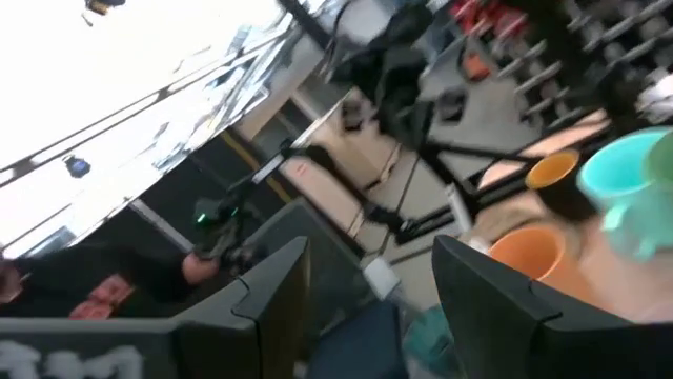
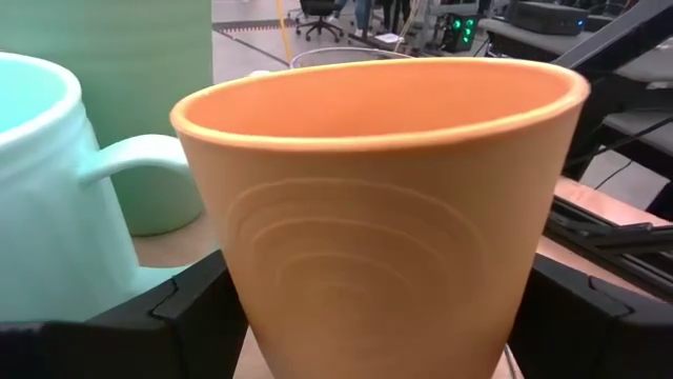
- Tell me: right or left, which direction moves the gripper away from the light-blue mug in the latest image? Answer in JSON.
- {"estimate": "right"}
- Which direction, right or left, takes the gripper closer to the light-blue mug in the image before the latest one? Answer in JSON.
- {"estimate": "right"}
